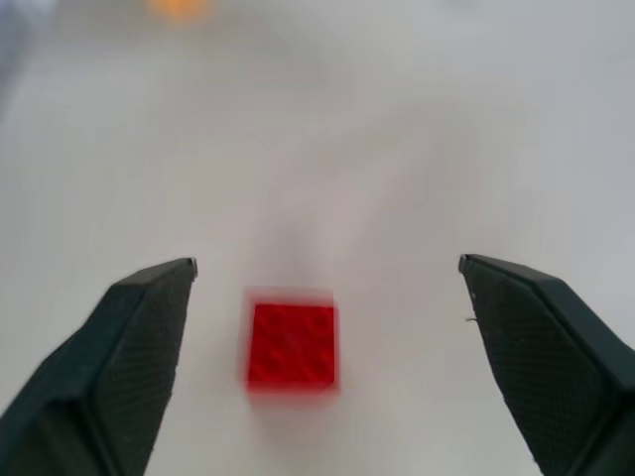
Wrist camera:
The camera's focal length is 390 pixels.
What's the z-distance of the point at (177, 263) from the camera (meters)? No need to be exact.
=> about 0.09 m
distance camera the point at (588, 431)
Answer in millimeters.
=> about 60 mm
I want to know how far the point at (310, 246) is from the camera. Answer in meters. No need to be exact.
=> about 0.18 m
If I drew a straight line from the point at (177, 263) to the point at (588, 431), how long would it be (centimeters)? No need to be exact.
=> about 8 cm
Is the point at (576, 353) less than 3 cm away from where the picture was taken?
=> nope
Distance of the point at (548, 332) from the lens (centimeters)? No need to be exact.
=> about 7 cm
